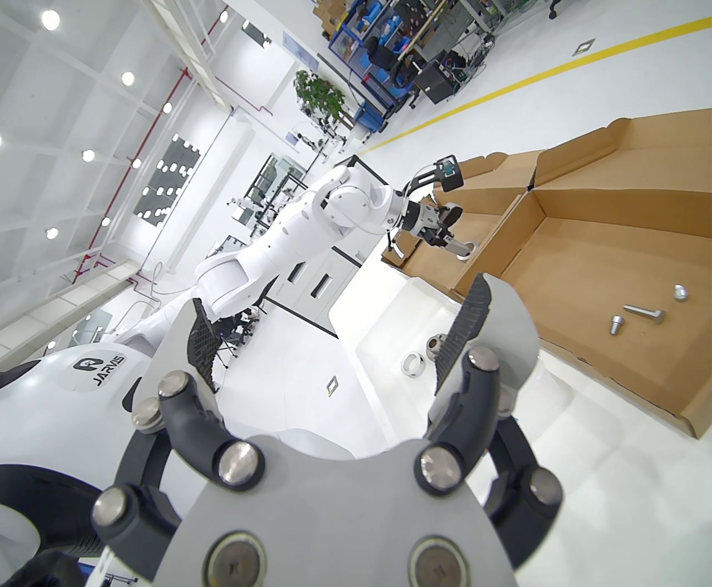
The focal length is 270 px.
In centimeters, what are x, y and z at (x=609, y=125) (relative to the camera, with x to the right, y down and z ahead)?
(49.1, -29.6, 43.3)

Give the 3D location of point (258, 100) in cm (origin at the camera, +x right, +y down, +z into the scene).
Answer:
(-166.0, -370.0, 513.2)

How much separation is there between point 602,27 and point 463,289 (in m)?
2.689

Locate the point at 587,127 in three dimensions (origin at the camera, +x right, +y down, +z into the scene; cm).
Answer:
(138.4, -90.3, 136.1)

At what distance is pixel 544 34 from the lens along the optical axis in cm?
216.4

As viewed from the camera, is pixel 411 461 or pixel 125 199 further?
pixel 125 199

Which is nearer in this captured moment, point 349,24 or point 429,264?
point 429,264

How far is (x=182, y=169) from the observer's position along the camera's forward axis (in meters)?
5.280

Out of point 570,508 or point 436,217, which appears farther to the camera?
point 436,217

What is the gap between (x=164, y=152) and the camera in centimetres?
510.2

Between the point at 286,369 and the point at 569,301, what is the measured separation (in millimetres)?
3140

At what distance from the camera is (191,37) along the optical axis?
3.437m

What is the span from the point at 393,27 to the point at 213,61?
133.60 inches

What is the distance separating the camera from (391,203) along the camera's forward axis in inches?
18.84

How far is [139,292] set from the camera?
567.1 cm

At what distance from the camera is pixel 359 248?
127.1cm

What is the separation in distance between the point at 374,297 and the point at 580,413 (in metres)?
0.579

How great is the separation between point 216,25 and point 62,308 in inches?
223.84

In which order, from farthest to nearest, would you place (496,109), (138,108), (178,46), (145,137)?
1. (145,137)
2. (138,108)
3. (178,46)
4. (496,109)

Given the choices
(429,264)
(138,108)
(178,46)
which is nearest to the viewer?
(429,264)

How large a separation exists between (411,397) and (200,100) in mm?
6629

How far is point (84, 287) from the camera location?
5021mm

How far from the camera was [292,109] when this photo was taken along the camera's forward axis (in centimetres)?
519.2
